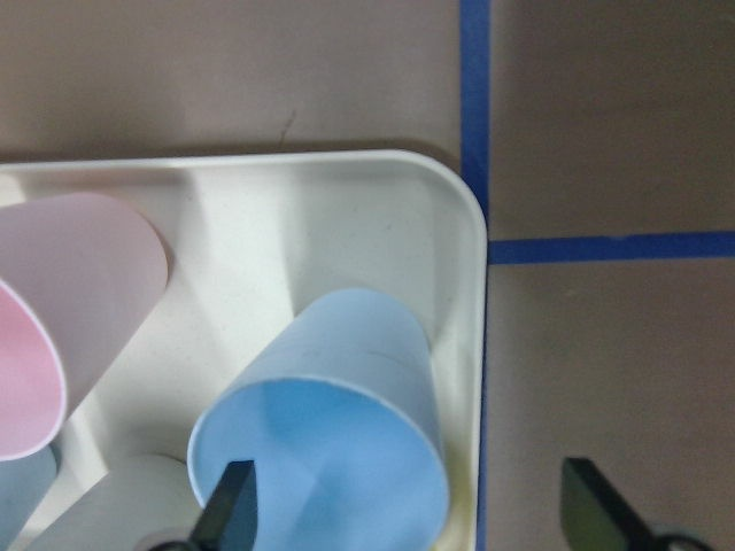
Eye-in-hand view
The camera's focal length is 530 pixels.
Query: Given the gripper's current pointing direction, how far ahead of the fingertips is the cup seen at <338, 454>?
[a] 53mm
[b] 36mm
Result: b
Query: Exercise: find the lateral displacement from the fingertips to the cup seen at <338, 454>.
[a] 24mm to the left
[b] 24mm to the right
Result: a
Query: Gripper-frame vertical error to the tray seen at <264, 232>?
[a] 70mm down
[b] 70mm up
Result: b
